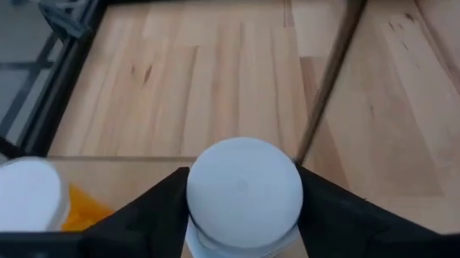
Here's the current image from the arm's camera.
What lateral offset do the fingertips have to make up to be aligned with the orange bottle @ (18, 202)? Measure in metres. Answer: I'd say 0.089m to the left.
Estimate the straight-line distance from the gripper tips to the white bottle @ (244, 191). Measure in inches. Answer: Around 0.9in to the white bottle @ (244, 191).
